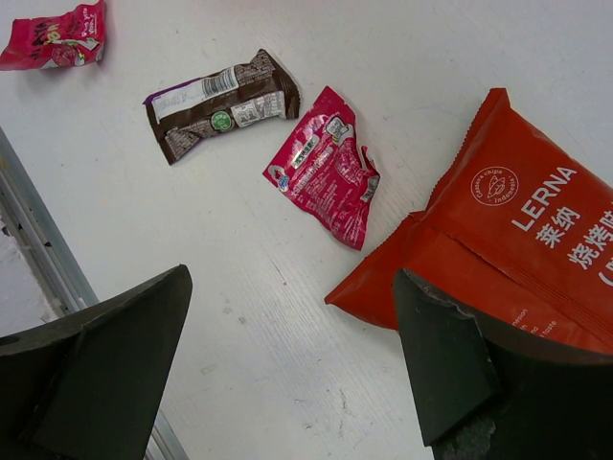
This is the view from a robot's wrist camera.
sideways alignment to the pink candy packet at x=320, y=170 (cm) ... right by 1.6
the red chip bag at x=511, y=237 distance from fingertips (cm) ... 13.8
